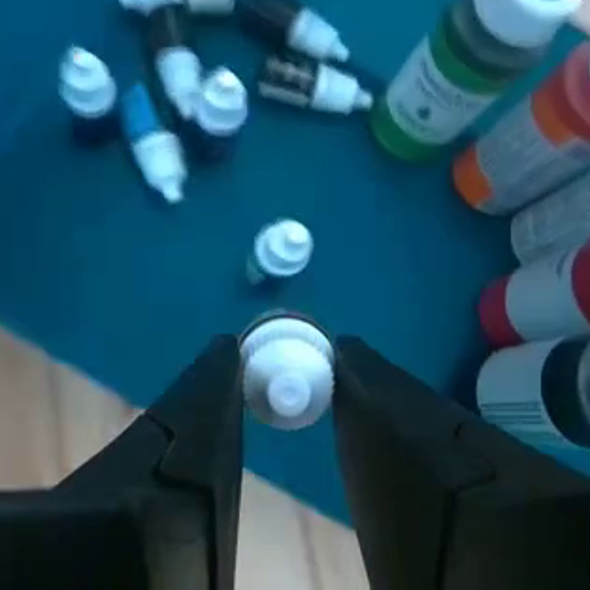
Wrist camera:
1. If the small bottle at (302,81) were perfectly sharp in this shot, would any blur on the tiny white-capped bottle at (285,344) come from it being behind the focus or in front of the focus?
in front of the focus
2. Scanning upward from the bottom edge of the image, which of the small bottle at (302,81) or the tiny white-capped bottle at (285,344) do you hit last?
the small bottle
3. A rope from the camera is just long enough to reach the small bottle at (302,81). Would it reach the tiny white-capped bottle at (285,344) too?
yes
